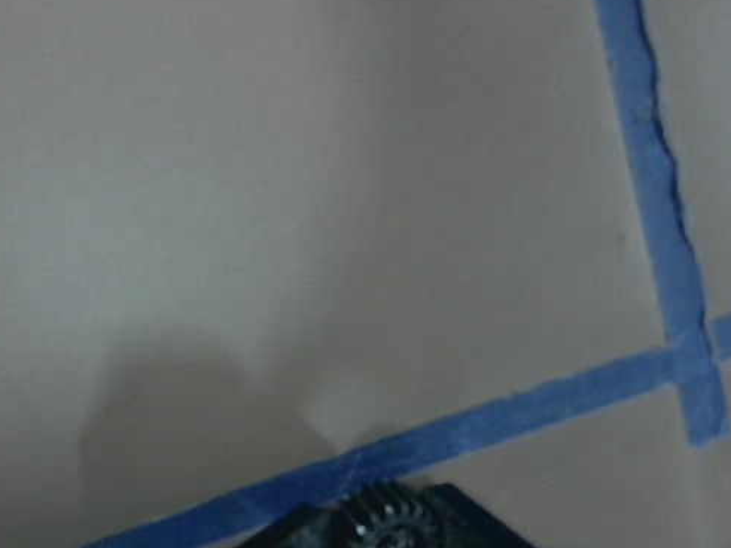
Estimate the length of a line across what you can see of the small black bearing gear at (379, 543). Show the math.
True size ≈ 2.0 cm
Edges: (337, 543), (439, 543)
Size in pixels = 439 − 337 = 102 px
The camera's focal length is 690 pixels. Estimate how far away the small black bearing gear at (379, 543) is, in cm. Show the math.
Distance from the camera = focal length × true size / size in pixels = 690 × 2.0 / 102 = 13.5 cm
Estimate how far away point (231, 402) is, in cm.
14.0
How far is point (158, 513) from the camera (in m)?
0.144
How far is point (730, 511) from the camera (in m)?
0.158
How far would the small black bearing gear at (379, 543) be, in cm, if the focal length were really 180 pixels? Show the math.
Distance from the camera = focal length × true size / size in pixels = 180 × 2.0 / 102 = 3.5 cm
